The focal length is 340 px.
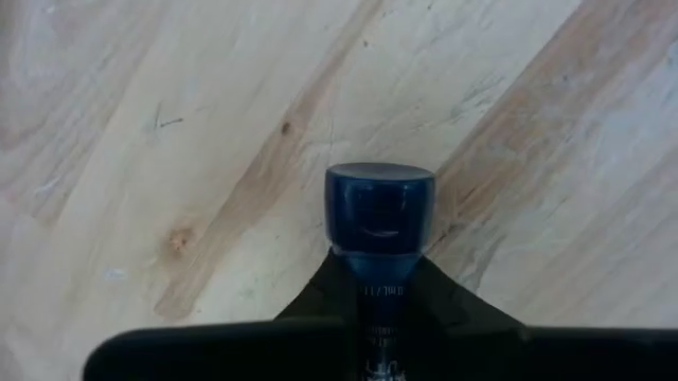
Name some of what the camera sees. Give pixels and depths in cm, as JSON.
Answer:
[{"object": "dark blue tube", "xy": [378, 212], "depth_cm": 7.7}]

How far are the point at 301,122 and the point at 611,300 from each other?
105mm

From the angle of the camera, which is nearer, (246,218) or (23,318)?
(246,218)

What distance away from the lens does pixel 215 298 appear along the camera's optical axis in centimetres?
11.7

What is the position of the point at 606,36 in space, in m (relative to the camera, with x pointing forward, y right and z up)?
(0.082, 0.064, 0.038)

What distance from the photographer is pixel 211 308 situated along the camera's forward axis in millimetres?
119

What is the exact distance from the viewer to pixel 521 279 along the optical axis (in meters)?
0.10

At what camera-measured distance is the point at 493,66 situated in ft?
0.28

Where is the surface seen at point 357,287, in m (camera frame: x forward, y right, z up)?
(0.075, 0.003, -0.020)

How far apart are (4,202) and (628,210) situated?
0.20 meters

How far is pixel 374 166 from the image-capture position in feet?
0.30

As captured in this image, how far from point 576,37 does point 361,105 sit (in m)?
0.06

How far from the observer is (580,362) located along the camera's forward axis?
0.119ft

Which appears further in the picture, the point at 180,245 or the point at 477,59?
the point at 180,245

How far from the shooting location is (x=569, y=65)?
0.08m

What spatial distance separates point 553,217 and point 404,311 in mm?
52

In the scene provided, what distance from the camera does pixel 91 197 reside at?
11.1 cm
